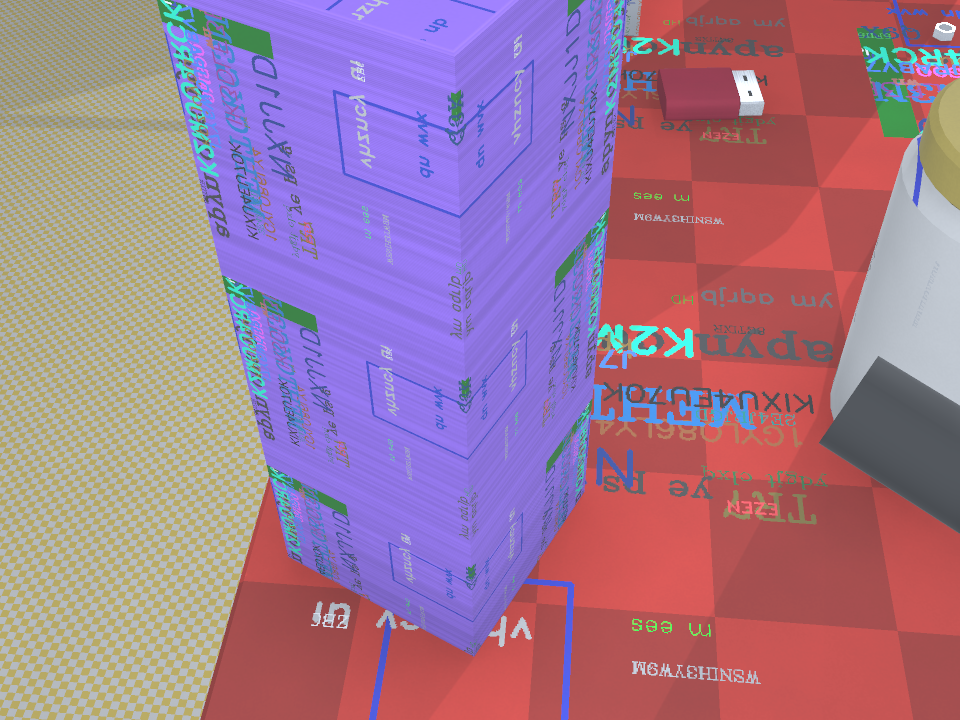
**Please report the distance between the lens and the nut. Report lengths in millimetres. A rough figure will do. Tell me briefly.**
583 mm from the camera.

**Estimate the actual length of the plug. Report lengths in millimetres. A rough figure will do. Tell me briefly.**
Estimated 49 mm.

